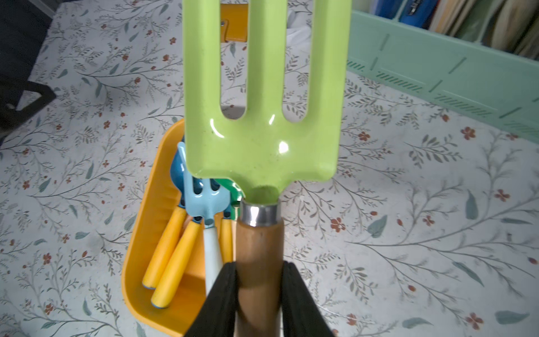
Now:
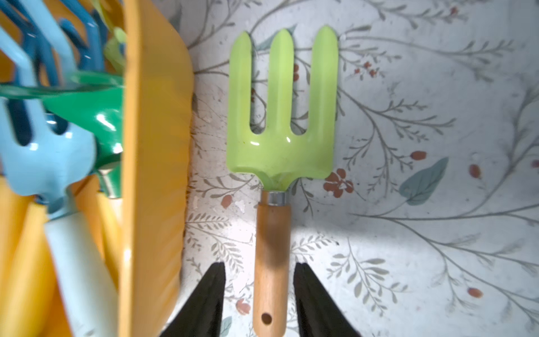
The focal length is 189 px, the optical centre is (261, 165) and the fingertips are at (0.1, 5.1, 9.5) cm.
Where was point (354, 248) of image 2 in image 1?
[348, 261]
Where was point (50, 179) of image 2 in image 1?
[204, 210]
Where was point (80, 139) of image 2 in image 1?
[223, 193]
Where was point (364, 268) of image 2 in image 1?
[354, 273]
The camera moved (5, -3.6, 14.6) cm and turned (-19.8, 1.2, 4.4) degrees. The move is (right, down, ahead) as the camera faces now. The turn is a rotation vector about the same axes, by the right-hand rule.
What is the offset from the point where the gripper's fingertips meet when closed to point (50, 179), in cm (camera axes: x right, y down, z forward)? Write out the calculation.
Same point in image 1: (204, 210)
Lens distortion: small
With the camera's turn undone = (204, 210) rotated by (19.8, -1.2, -4.4) degrees = (202, 148)
Disparity in x = 202 - 50 = 152 px
Pixels from centre = 202 - 261 = -59 px
Depth = (focal length * move right - pixels from centre * move ahead) / disparity = (189 * 5 - (-59) * 14.6) / 152 = (945 - (-861.4)) / 152 = 1806.4 / 152 = 11.9 cm
Right of the camera = (x - centre x) * depth / focal length = (50 - 261) * 11.9 / 189 = -13.3 cm
Down from the camera = (y - centre y) * depth / focal length = (179 - 165) * 11.9 / 189 = 0.9 cm
From the fingertips = (right, down, depth) - fingertips = (-13.3, 0.9, 11.9) - (0.1, 5.1, 9.5) = (-13.4, -4.2, 2.4) cm
Is that point where the fingertips would close? no
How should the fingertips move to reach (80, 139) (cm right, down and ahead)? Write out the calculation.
Same point in image 1: (223, 193)
Lens distortion: small
With the camera's turn undone = (223, 193) rotated by (19.8, -1.2, -4.4) degrees = (218, 130)
Disparity in x = 218 - 80 = 138 px
Pixels from centre = 218 - 261 = -43 px
Depth = (focal length * move right - pixels from centre * move ahead) / disparity = (189 * 5 - (-43) * 14.6) / 138 = (945 - (-627.8)) / 138 = 1572.8 / 138 = 11.4 cm
Right of the camera = (x - centre x) * depth / focal length = (80 - 261) * 11.4 / 189 = -10.9 cm
Down from the camera = (y - centre y) * depth / focal length = (139 - 165) * 11.4 / 189 = -1.6 cm
From the fingertips = (right, down, depth) - fingertips = (-10.9, -1.6, 11.4) - (0.1, 5.1, 9.5) = (-11.0, -6.7, 1.9) cm
Is that point where the fingertips would close? no
